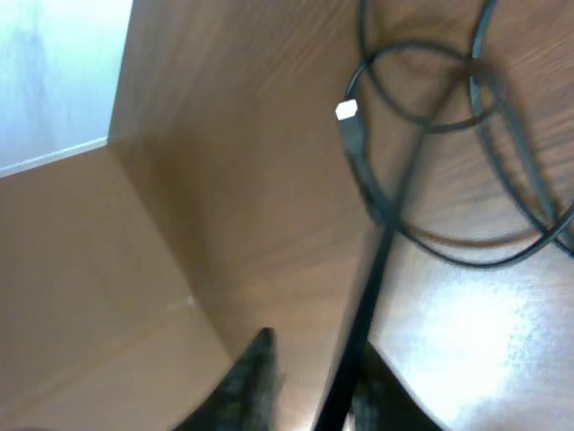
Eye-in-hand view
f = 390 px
Is pixel 559,167 further away from the camera than pixel 173,357? (Y/N) N.
What is the distance between the camera and pixel 370,50, in centimetres? 28.3
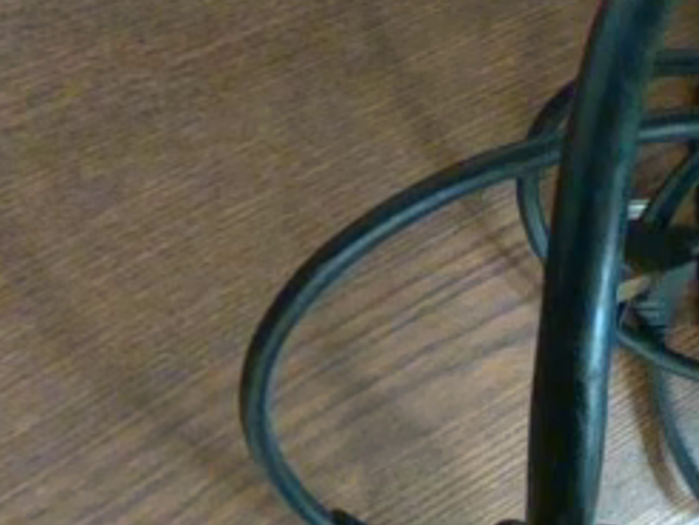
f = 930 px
What is the distance between the camera and pixel 15,64, in centimetres? 22.0
